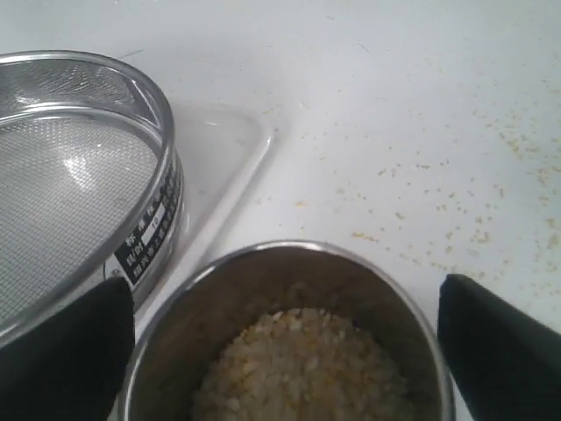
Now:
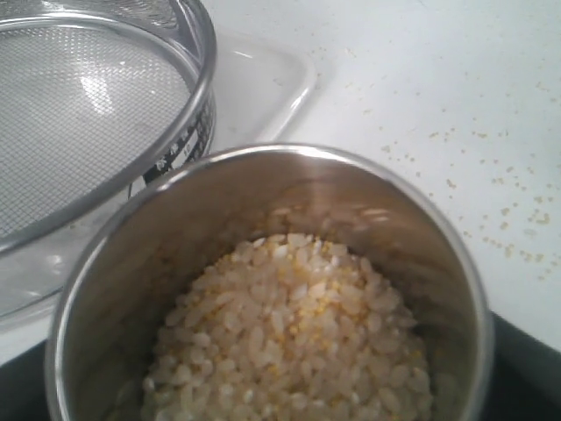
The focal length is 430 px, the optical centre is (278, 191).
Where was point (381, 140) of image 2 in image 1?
[335, 184]
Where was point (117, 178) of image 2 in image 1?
[88, 261]
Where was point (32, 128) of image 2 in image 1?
[22, 217]
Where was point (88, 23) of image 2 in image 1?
[64, 113]
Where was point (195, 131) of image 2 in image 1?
[161, 204]
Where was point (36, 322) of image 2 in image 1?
hidden
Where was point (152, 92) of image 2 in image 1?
[127, 169]
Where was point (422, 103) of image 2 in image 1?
[370, 143]
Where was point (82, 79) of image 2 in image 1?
[64, 165]
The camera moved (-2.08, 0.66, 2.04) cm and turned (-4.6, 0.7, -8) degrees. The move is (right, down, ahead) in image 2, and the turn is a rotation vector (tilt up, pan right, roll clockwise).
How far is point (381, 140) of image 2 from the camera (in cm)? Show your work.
Match in image 1: (335, 184)
Lens distortion: small
Without the rotation = (335, 184) rotated by (4.6, -0.7, 8) degrees = (333, 157)
Shift in x = 333 - 381 = -48 px
Pixels from centre = 333 - 278 = 55 px
Depth = (focal length × move right - pixels from centre × move ahead) / shift = (430 × (-2.08) - 55 × 2.04) / (-48) = (-894.4 - 112.2) / (-48) = -1006.6 / (-48) = 21.0 cm
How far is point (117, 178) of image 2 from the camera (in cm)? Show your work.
Match in image 1: (88, 261)
Lens distortion: small
Without the rotation = (88, 261) rotated by (4.6, -0.7, 8) degrees = (78, 199)
Shift in x = 78 - 117 = -39 px
Pixels from centre = 78 - 278 = -200 px
Depth = (focal length × move right - pixels from centre × move ahead) / shift = (430 × (-2.08) - (-200) × 2.04) / (-39) = (-894.4 - (-408)) / (-39) = -486.4 / (-39) = 12.5 cm
